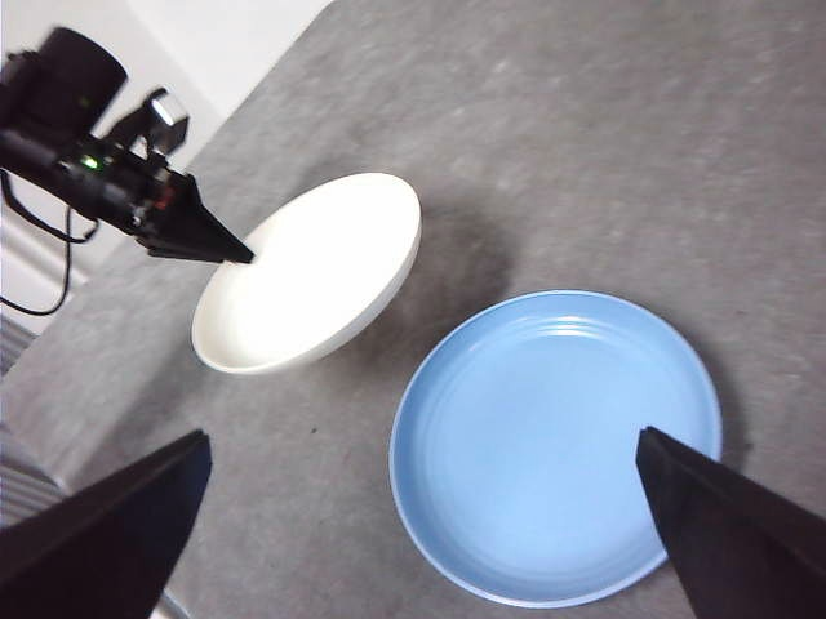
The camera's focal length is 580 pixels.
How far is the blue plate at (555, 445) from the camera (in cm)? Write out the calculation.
Actual span: about 19.5 cm
Edge pixels: (471, 592), (629, 302)
Span in pixels = sqrt((629 - 471)^2 + (592 - 302)^2) = 330 px
Distance from the camera = focal length * actual span / span in pixels = 580 * 19.5 / 330 = 34.3 cm
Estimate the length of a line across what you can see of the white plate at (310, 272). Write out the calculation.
Actual span: about 19.2 cm
Edge pixels: (218, 369), (406, 181)
Span in pixels = sqrt((406 - 218)^2 + (369 - 181)^2) = 266 px
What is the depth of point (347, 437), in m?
0.435
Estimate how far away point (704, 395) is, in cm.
32.2
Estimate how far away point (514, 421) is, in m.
0.378
